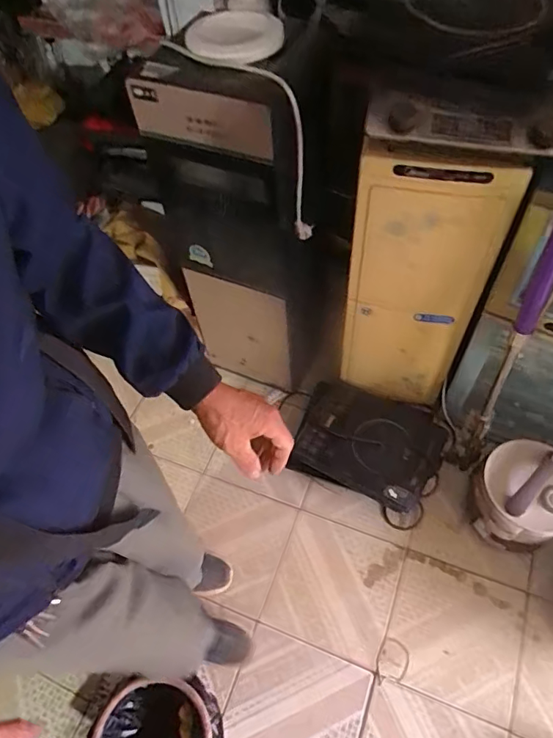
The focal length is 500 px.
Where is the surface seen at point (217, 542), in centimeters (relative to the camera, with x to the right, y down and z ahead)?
(-15.9, 46.8, 135.2)

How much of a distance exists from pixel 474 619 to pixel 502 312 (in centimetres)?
74.8

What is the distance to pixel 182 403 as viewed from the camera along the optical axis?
1.832 feet

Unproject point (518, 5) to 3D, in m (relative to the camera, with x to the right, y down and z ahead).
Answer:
(0.376, -0.566, 0.780)

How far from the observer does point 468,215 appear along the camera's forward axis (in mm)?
923

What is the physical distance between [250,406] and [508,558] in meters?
1.04

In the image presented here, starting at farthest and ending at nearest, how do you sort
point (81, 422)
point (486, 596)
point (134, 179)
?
point (134, 179), point (486, 596), point (81, 422)

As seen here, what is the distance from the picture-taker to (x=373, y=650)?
1203 mm

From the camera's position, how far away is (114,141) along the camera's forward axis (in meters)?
1.49

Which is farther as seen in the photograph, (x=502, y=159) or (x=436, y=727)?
(x=436, y=727)

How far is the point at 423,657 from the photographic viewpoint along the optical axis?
119.3 centimetres

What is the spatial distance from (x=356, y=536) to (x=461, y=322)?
626 mm

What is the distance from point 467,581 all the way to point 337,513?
0.36 metres

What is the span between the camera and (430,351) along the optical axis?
1.27 metres

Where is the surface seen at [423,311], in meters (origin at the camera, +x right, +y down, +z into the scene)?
(0.337, -0.132, 1.148)

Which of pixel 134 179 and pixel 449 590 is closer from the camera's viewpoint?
pixel 449 590

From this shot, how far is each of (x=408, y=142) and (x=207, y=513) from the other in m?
1.04

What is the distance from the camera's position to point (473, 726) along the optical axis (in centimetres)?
112.3

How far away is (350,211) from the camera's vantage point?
143.6 cm

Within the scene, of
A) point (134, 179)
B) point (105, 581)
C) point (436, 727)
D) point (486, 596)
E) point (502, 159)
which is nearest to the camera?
point (105, 581)

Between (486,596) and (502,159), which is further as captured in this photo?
(486,596)

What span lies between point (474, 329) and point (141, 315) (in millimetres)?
878

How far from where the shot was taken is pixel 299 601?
4.130 feet
